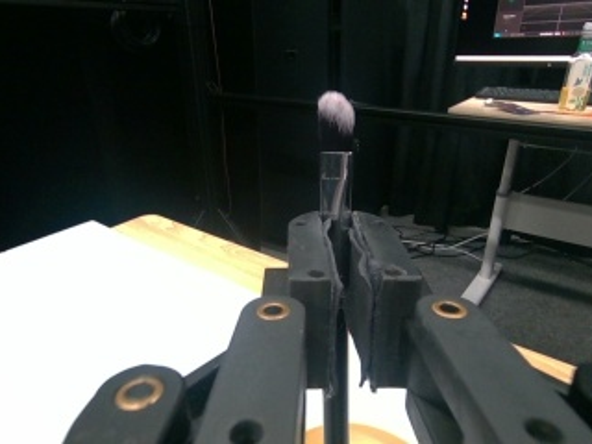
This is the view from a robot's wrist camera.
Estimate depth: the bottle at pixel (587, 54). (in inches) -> 40 in
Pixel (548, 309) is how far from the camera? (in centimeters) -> 146 cm
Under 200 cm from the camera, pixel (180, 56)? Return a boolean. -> True
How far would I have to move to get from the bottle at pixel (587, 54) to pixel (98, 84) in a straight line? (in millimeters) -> 1337 mm
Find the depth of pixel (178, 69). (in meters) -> 1.37 m
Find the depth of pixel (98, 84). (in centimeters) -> 117 cm
